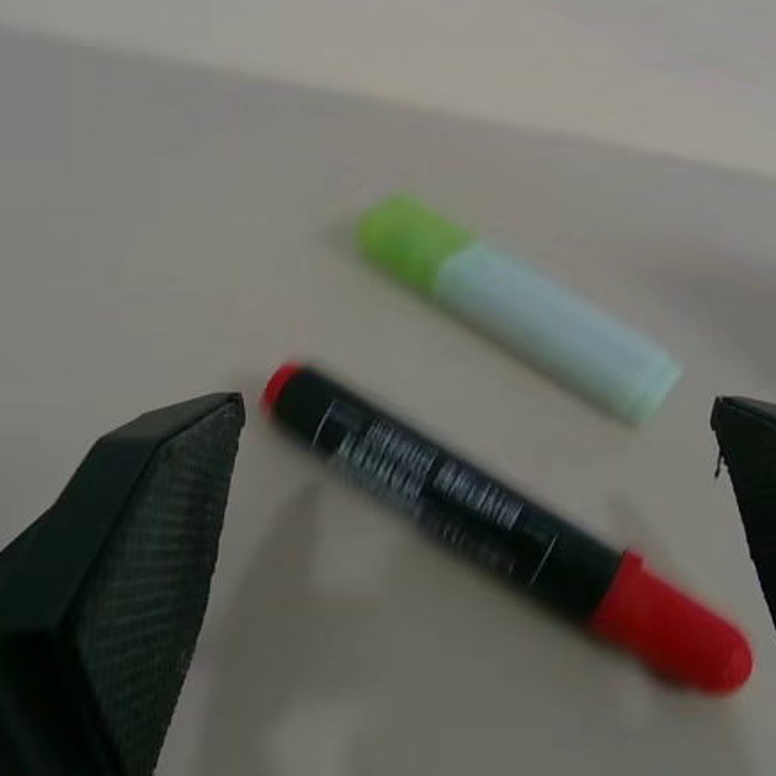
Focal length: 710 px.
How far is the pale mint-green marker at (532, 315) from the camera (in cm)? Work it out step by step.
Real span ≈ 9.0 cm
Opposite edges: (367, 213), (663, 396)
Span in the image = √((663 - 367)² + (396 - 213)²) = 348 px
Depth = focal length × real span / span in the image = 710 × 9.0 / 348 = 18.4 cm
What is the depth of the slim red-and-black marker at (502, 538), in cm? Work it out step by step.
Real span ≈ 1.5 cm
Opposite edges: (485, 568), (526, 499)
Span in the image = √((526 - 485)² + (568 - 499)²) = 80 px
Depth = focal length × real span / span in the image = 710 × 1.5 / 80 = 13.3 cm
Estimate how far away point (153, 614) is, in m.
0.070
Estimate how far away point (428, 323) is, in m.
0.176
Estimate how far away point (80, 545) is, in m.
0.061
